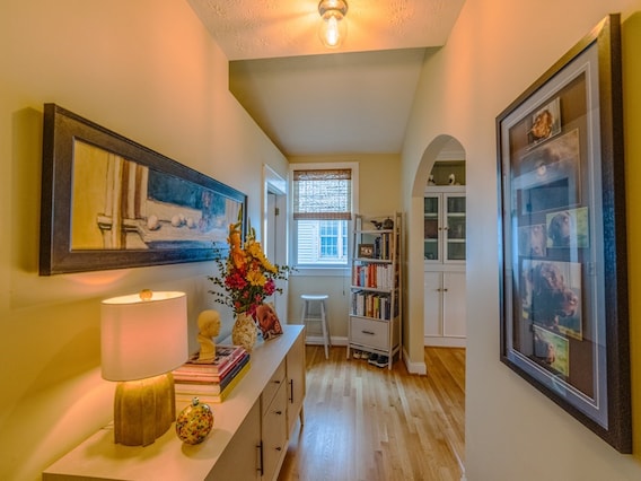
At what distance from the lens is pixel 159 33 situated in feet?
4.41

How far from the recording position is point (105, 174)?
3.27 ft

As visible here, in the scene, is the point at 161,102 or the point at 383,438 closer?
the point at 161,102

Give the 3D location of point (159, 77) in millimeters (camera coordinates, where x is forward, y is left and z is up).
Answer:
(1344, 723, 735)

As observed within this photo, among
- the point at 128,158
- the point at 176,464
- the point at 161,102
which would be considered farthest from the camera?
the point at 161,102

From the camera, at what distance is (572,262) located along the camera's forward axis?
0.74 metres

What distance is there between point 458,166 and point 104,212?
410 centimetres

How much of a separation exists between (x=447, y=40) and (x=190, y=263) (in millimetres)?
2016

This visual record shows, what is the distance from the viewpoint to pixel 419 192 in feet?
10.1

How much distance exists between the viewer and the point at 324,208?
404cm

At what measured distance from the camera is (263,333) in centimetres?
194

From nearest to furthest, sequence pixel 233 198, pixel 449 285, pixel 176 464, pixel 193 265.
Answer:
1. pixel 176 464
2. pixel 193 265
3. pixel 233 198
4. pixel 449 285

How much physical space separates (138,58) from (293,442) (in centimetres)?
234

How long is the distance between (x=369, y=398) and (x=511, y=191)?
88.3 inches

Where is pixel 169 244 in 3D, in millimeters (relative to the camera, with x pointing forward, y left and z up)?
(1353, 682, -17)

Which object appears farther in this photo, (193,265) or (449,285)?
(449,285)

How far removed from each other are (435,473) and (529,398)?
3.86 ft

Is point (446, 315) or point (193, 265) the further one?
point (446, 315)

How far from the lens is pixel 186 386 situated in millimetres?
1166

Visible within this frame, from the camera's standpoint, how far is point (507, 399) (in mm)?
1133

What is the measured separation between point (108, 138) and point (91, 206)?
241 millimetres

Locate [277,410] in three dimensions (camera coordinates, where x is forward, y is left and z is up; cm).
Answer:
(155, 23, -89)

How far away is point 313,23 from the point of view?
5.58ft
